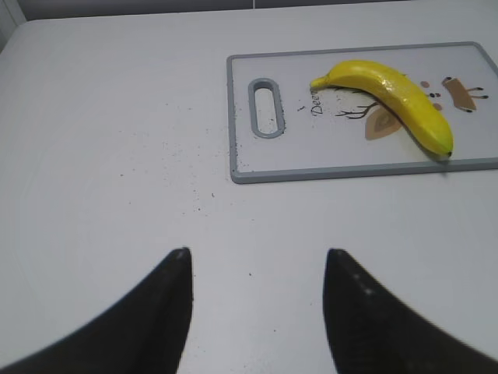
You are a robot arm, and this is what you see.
How far forward of the tool tip is the banana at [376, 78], along the tool axis in millimetres? No need to be exact. Digits only. 380
How far laterally do the gripper fingers have to travel to be aligned with the banana in millimetres? No need to be exact. Digits only. Positive means right. 148
by how far is the banana above or below the gripper axis in the wrist cam image
[millimetres] No need to be exact. Digits only. Use signs: + is down. -20
